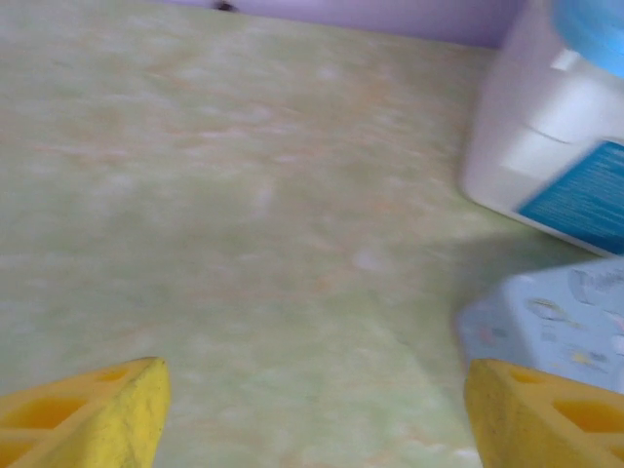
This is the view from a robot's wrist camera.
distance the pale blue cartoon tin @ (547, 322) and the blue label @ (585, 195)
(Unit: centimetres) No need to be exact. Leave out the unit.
13
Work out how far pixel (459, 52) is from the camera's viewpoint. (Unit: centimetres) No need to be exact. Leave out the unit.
47
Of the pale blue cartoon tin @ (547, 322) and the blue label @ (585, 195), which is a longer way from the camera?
blue label
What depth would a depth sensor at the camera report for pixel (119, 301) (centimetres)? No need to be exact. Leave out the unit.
26
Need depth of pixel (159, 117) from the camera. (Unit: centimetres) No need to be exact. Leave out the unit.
34
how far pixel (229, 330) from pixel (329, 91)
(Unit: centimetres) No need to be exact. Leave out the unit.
26
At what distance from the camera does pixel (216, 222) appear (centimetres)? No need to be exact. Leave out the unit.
30
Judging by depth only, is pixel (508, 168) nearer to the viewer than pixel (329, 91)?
Yes.
